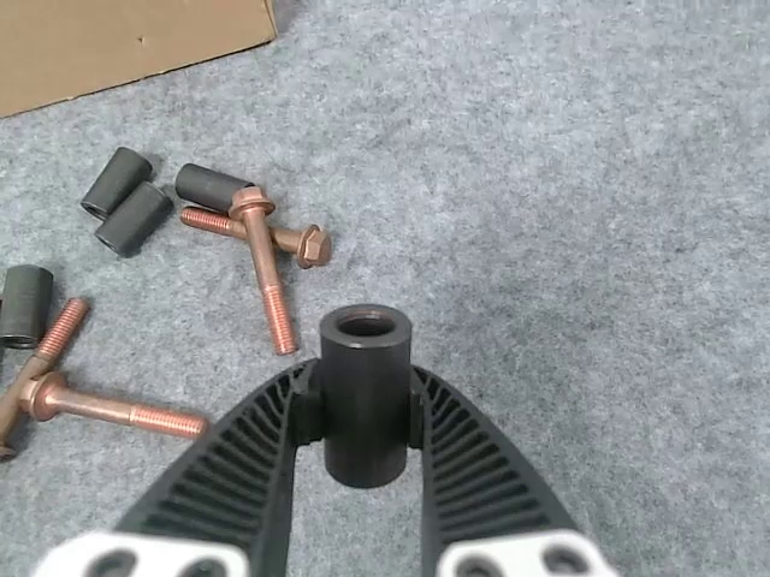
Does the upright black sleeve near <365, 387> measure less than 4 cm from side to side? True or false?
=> True
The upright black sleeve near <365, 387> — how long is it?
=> 4.3 cm
